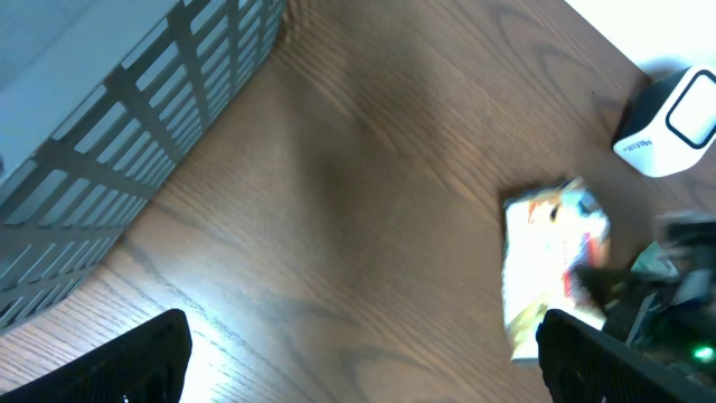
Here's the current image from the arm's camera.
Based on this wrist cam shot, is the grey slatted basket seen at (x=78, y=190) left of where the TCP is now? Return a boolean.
True
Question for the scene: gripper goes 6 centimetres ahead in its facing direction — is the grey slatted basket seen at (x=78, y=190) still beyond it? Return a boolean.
True
